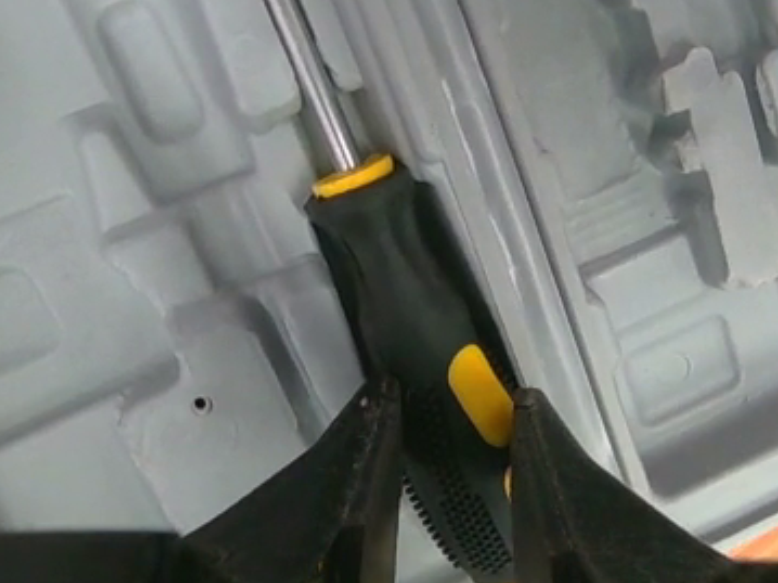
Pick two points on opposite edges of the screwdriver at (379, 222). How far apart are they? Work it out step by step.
Real size: about 2.0 cm
Edge pixels: (318, 244), (434, 203)
Size in pixels = sqrt((434 - 318)^2 + (244 - 203)^2) = 123 px
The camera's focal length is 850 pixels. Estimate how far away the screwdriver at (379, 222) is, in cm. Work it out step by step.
Depth = focal length * real size / size in pixels = 850 * 2.0 / 123 = 13.8 cm
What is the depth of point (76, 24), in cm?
12.8
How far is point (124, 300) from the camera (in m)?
0.137
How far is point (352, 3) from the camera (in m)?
0.127
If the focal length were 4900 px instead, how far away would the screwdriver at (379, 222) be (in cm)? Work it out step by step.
Depth = focal length * real size / size in pixels = 4900 * 2.0 / 123 = 79.7 cm
